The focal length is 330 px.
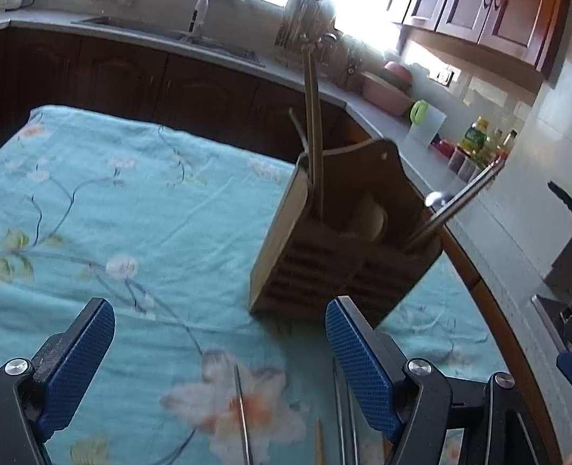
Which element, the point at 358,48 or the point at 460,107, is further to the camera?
the point at 358,48

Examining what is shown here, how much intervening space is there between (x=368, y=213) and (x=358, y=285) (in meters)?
0.07

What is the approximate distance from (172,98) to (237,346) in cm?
110.4

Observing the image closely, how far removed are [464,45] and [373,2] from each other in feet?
2.69

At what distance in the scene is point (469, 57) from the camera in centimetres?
115.4

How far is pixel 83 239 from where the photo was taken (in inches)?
10.94

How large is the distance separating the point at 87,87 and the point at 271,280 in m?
1.19

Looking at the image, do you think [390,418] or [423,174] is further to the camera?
[423,174]

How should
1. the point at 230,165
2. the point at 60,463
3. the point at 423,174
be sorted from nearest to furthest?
the point at 60,463, the point at 230,165, the point at 423,174

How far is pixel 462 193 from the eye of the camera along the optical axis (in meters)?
0.28

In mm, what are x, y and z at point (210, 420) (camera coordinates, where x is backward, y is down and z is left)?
(-209, 139, 48)

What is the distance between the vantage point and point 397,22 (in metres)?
1.38

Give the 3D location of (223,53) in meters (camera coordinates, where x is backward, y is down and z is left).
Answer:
(-1.092, -0.666, 0.209)

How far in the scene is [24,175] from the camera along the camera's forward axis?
296 millimetres

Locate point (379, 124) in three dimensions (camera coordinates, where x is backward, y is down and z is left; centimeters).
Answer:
(-112.8, -38.0, -35.2)

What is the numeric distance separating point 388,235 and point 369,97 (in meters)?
1.46

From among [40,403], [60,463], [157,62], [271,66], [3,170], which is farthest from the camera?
[271,66]

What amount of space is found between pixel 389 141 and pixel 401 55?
1929 millimetres

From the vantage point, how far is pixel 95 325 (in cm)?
8.9

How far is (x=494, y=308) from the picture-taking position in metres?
0.51

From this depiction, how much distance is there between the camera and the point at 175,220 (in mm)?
361

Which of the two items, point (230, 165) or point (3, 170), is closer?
point (3, 170)

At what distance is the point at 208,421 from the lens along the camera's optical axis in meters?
0.21
